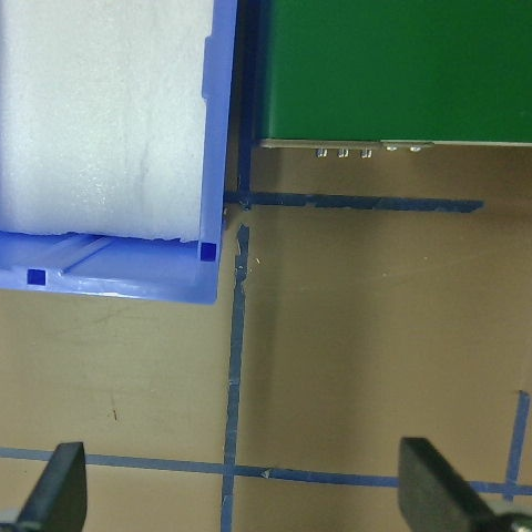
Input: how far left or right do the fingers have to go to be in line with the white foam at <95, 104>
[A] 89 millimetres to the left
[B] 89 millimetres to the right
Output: [A] 89 millimetres to the left
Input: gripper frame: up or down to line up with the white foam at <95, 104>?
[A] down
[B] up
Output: [B] up
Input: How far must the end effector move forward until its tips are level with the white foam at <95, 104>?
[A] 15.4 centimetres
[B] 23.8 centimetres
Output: [B] 23.8 centimetres
